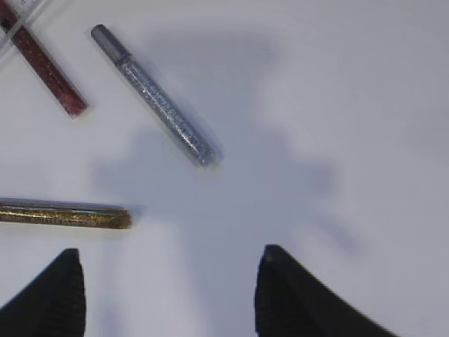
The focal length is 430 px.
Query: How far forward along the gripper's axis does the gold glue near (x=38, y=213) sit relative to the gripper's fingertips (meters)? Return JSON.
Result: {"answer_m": 0.160}
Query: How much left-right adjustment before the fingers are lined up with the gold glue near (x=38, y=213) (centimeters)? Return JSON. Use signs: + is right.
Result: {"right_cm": -8.6}
